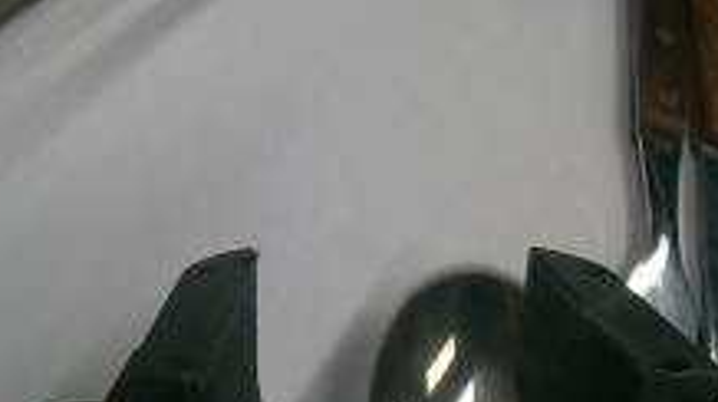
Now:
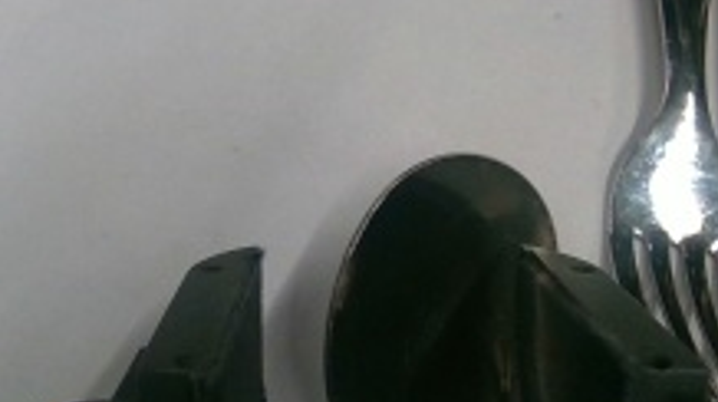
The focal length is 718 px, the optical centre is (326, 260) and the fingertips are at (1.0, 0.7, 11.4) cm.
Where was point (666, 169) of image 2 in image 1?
[648, 294]
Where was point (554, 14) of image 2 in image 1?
[561, 165]
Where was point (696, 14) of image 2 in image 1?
[669, 175]
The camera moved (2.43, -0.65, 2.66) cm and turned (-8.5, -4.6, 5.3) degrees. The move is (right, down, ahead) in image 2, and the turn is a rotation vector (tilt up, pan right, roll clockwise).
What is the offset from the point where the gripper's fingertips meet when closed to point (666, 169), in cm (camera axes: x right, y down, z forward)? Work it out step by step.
In image 1: (648, 294)
Lens distortion: small
With the camera's turn undone = (648, 294) rotated by (8.5, 4.6, -5.3) degrees = (719, 152)
Parallax in x = 719 - 666 = 53 px
Pixels from centre = 719 - 326 = 393 px
Depth = (focal length * move right - pixels from centre * move ahead) / parallax = (718 * 2.43 - 393 * 2.66) / 53 = (1744.74 - 1045.38) / 53 = 699.36 / 53 = 13.2 cm
Right of the camera = (x - centre x) * depth / focal length = (666 - 326) * 13.2 / 718 = 6.3 cm
Down from the camera = (y - centre y) * depth / focal length = (169 - 260) * 13.2 / 718 = -1.7 cm
From the fingertips = (right, down, depth) - fingertips = (6.3, -1.7, 13.2) - (1.0, 0.7, 11.4) = (5.3, -2.4, 1.8) cm
Between the fingers? no
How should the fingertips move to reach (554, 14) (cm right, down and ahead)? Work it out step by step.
In image 1: (561, 165)
Lens distortion: small
With the camera's turn undone = (561, 165) rotated by (8.5, 4.6, -5.3) degrees = (620, 23)
Parallax in x = 620 - 554 = 66 px
Pixels from centre = 620 - 326 = 294 px
Depth = (focal length * move right - pixels from centre * move ahead) / parallax = (718 * 2.43 - 294 * 2.66) / 66 = (1744.74 - 782.04) / 66 = 962.7 / 66 = 14.6 cm
Right of the camera = (x - centre x) * depth / focal length = (554 - 326) * 14.6 / 718 = 4.6 cm
Down from the camera = (y - centre y) * depth / focal length = (14 - 260) * 14.6 / 718 = -5.0 cm
From the fingertips = (right, down, depth) - fingertips = (4.6, -5.0, 14.6) - (1.0, 0.7, 11.4) = (3.6, -5.7, 3.2) cm
Between the fingers? no
